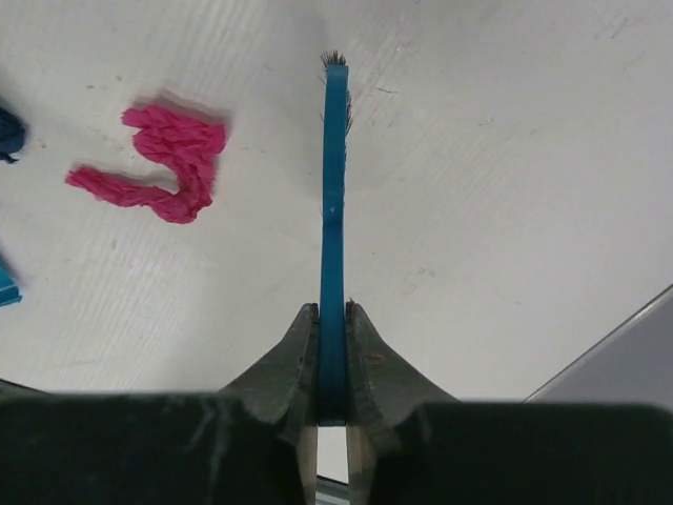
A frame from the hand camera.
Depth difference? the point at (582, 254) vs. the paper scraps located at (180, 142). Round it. 0.07 m.
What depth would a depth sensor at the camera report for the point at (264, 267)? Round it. 0.32 m.
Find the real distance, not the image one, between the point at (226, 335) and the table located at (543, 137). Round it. 0.26 m.
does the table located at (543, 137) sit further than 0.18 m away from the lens Yes.
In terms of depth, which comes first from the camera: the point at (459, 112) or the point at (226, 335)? The point at (459, 112).
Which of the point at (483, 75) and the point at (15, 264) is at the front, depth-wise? The point at (483, 75).
